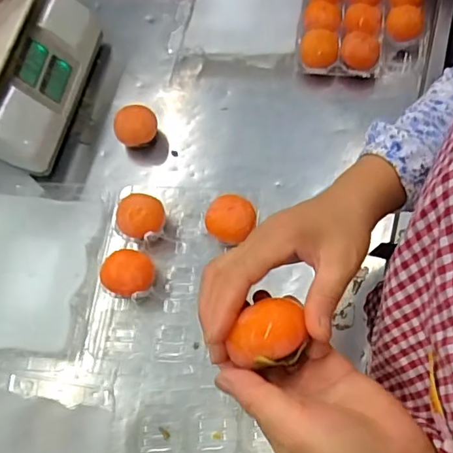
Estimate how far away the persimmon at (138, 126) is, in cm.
63.1
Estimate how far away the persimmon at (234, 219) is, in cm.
57.0
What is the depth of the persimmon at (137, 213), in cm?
58.0
